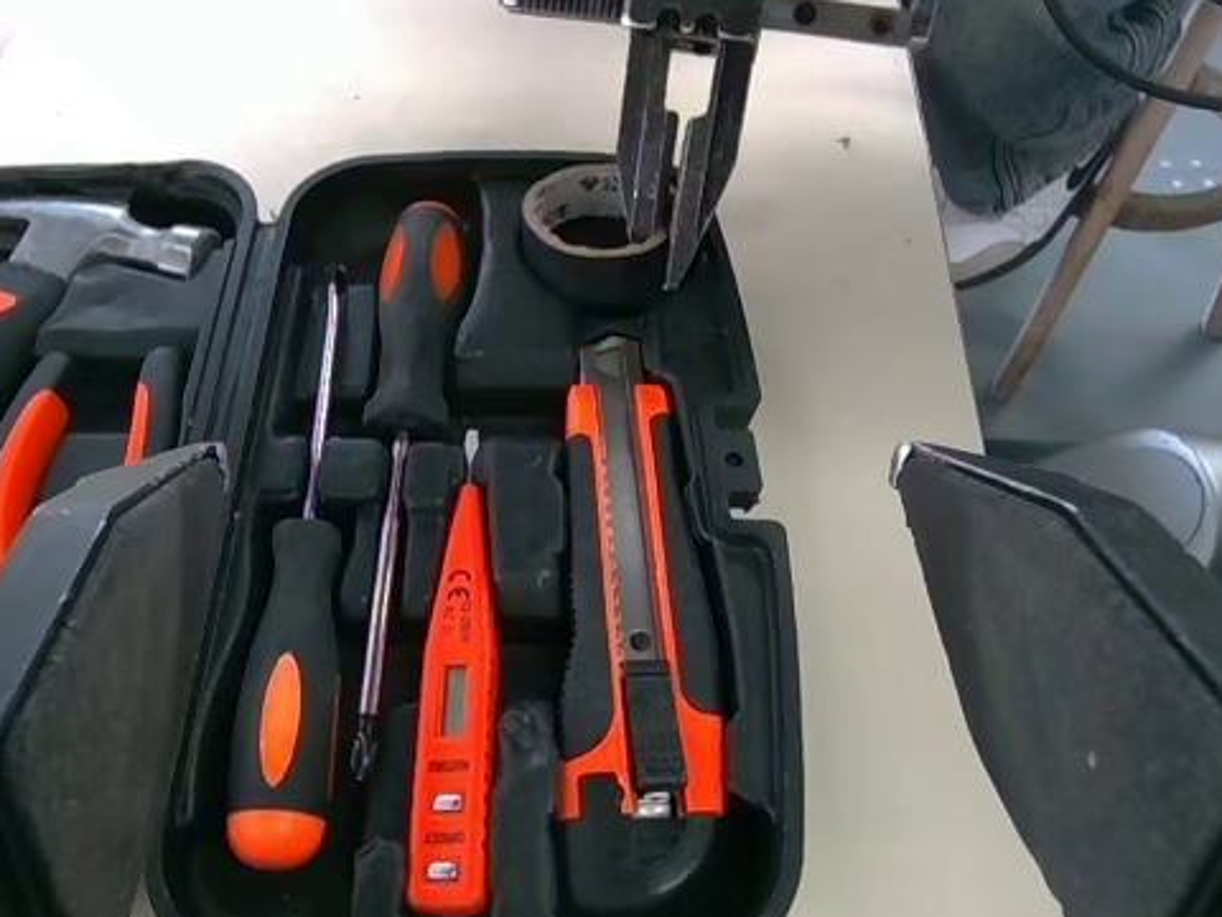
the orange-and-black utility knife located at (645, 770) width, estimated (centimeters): 3.1
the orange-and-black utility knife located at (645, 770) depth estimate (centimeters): 20.6
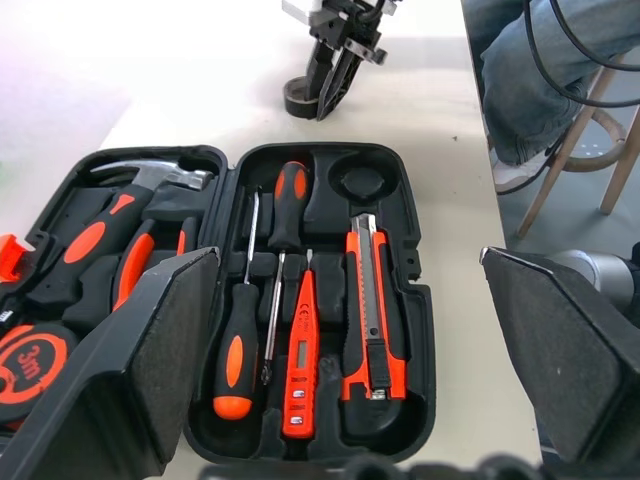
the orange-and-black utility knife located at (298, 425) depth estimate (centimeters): 20.2
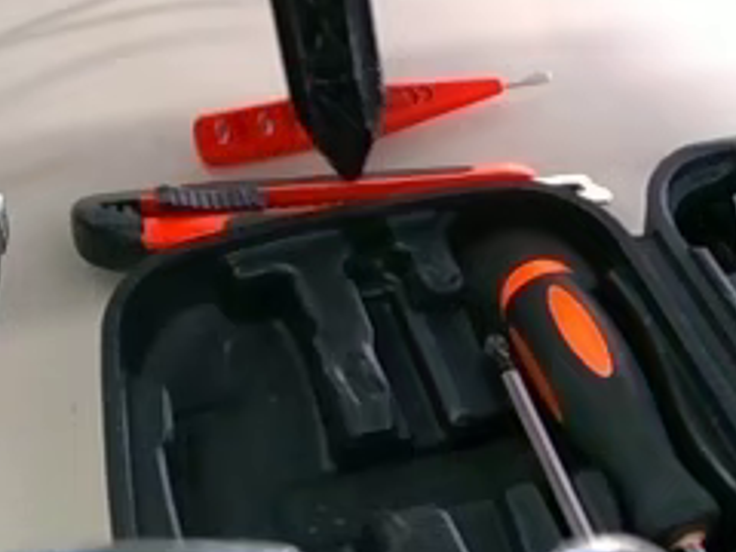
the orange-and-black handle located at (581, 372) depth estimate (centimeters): 27.2
